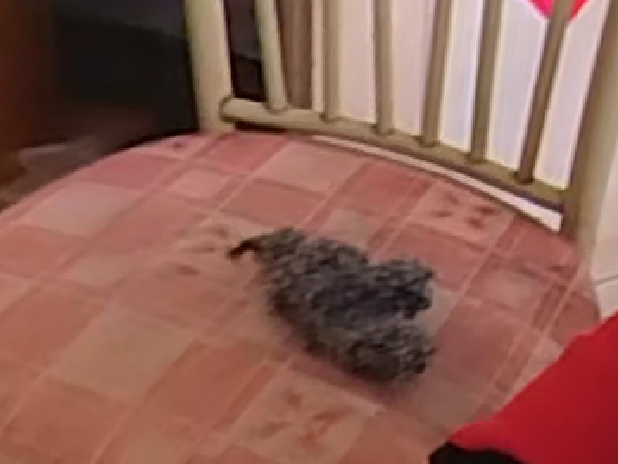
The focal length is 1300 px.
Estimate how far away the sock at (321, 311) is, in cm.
69.1
